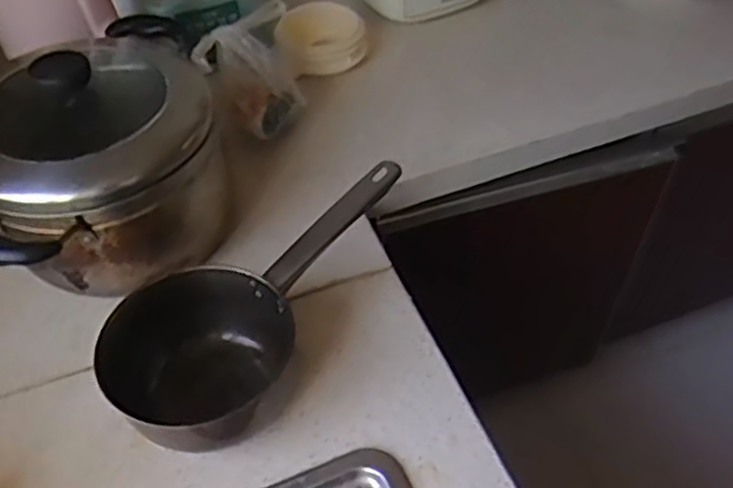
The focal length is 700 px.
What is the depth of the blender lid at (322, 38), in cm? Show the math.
Endpoints: (276, 38), (368, 38)
Physical span ~ 12.7 cm
Span in the image = 368 - 276 = 92 px
Distance from the camera = focal length * physical span / span in the image = 700 * 12.7 / 92 = 96.6 cm
